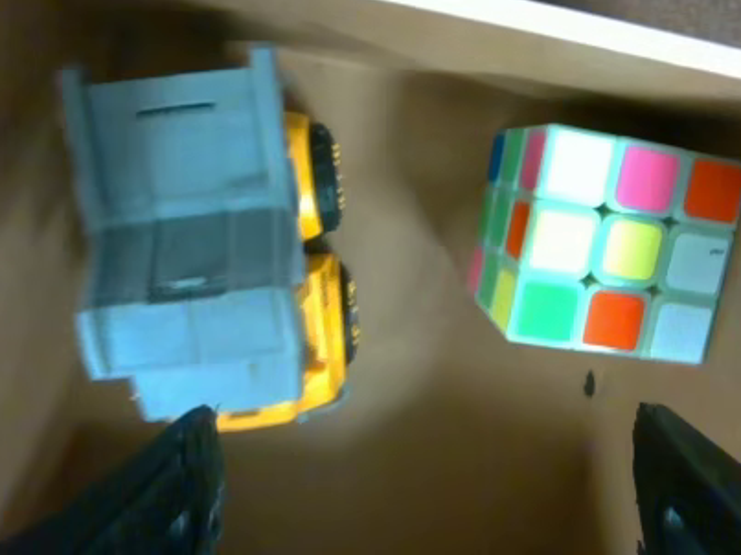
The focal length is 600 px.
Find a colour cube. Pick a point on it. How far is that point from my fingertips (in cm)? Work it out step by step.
Where the fingertips would meet: pixel (408, 441), depth ≈ 9.5 cm
Colour cube: pixel (609, 214), depth ≈ 15.5 cm
Forward = object depth - fingertip depth = 15.5 - 9.5 = 6.0 cm
Right of the fingertips ≈ 5.2 cm
Down from the fingertips ≈ -3.7 cm
Straight-line distance = √(forward² + right² + down²) = √(6.0² + 5.2² + (-3.7)²) = 8.8 cm
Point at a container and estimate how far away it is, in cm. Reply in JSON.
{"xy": [466, 460], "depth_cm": 22.1}
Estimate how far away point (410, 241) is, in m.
0.209
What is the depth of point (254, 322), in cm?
13.1
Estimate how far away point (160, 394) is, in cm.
13.4
